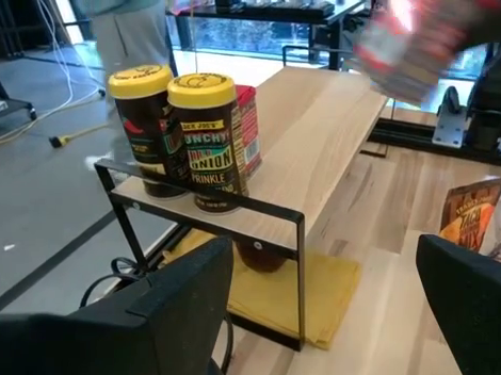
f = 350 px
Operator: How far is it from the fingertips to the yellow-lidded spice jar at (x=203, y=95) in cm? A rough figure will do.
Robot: It's 17 cm.
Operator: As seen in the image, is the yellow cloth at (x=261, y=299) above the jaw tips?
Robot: No.
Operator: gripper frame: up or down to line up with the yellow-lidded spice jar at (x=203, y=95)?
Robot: In gripper coordinates, pointing straight at the yellow-lidded spice jar at (x=203, y=95) requires the gripper to move up.
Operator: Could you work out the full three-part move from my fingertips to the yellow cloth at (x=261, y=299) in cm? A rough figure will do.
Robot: You'd move 4 cm to the left, 19 cm down and 23 cm forward.
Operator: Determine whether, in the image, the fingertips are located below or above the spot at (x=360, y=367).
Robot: The fingertips appear above the spot at (x=360, y=367) in the image.
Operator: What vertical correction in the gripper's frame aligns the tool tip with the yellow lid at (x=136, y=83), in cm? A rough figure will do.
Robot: For the arm to point straight at the yellow lid at (x=136, y=83), its up/down shift in the gripper's frame is 5 cm up.
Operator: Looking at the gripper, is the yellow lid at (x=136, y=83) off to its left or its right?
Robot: The yellow lid at (x=136, y=83)? left.
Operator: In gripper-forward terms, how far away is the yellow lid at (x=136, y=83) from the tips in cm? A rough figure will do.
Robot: 17 cm.
